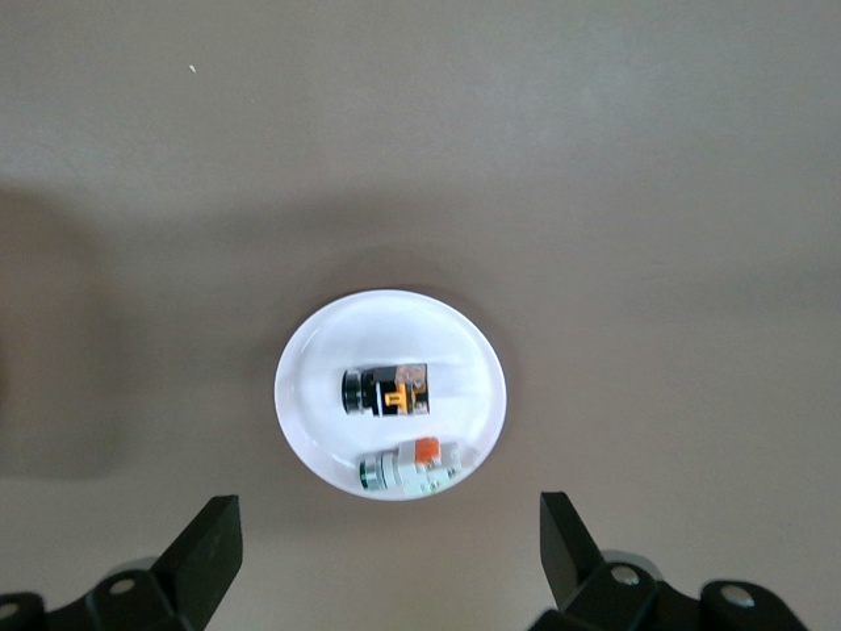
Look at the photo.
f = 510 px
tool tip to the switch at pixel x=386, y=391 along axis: 22 cm
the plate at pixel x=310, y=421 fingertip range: 28 cm
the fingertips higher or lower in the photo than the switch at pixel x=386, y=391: Lower
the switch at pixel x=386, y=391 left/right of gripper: Left
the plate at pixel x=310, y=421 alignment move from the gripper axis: 8 cm left and 6 cm down
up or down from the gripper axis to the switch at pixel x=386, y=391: Down
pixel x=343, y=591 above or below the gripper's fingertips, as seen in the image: Below
